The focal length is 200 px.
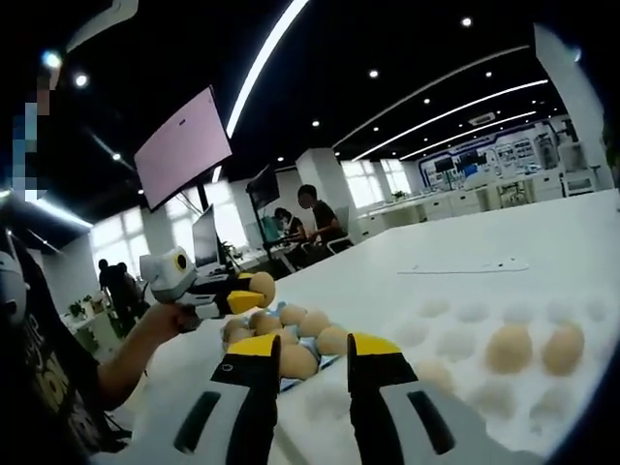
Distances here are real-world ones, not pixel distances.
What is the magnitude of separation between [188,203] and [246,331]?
15.262ft

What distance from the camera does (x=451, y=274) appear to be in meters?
0.317

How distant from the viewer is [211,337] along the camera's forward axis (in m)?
0.376

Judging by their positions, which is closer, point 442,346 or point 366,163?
point 442,346

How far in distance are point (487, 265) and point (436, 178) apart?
20.012ft

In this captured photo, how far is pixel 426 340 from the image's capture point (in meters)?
0.154

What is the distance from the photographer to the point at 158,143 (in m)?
0.681

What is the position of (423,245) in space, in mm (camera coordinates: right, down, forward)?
(342, 18, 571)

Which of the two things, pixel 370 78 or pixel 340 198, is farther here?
pixel 340 198

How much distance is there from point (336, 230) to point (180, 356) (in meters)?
2.132

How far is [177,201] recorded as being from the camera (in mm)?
4001

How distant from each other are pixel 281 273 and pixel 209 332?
1861 mm

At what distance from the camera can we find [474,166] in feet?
7.698

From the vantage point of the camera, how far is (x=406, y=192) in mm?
5949

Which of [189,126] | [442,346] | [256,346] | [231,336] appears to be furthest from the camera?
[189,126]

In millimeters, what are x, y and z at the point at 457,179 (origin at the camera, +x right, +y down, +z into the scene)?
(3865, -1616, 4320)

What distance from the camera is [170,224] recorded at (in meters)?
3.890

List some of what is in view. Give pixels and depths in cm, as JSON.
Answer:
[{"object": "egg tray", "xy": [465, 339], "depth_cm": 12.7}, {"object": "large screen", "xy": [184, 145], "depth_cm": 67.6}]
